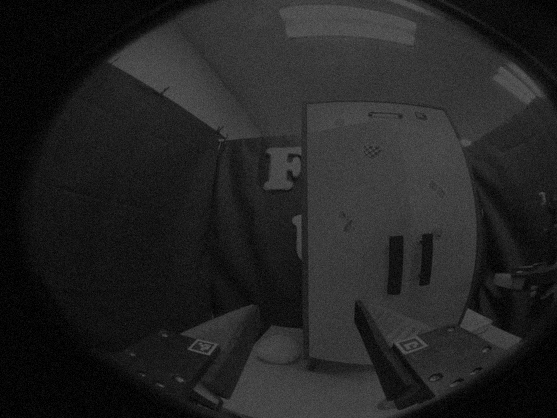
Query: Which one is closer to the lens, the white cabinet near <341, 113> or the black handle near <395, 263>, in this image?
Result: The black handle
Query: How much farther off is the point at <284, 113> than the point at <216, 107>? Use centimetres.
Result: Approx. 79.0 centimetres
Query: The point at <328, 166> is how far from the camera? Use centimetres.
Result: Approx. 48.3 centimetres
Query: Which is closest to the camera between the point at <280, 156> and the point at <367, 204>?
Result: The point at <367, 204>
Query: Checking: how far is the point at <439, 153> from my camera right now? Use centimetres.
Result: Approx. 36.8 centimetres
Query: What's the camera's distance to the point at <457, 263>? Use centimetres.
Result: Approx. 30.0 centimetres
